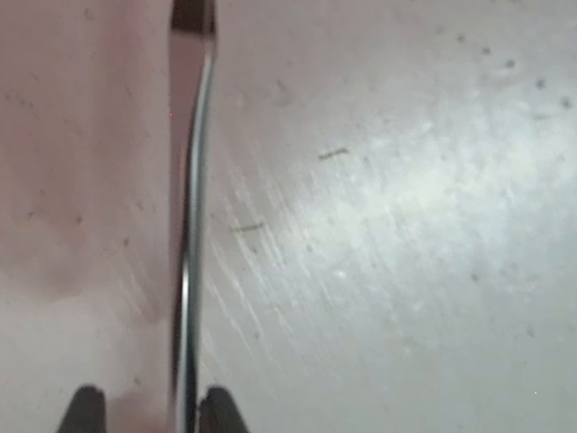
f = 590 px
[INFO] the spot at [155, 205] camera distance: 99 mm
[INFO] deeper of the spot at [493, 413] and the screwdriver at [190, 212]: the spot at [493, 413]
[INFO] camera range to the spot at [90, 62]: 83 mm
